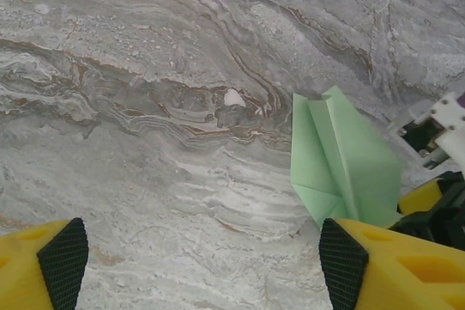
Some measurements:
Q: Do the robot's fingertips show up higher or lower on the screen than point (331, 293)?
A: In the camera image, the robot's fingertips appear higher than point (331, 293).
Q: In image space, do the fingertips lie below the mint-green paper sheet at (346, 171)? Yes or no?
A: Yes.
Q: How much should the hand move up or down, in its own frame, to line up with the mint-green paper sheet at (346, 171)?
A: It's 105 mm down in the gripper's frame.
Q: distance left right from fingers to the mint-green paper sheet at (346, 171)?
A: Approximately 127 mm right.
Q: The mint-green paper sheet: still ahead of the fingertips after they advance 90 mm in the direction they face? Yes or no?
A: Yes
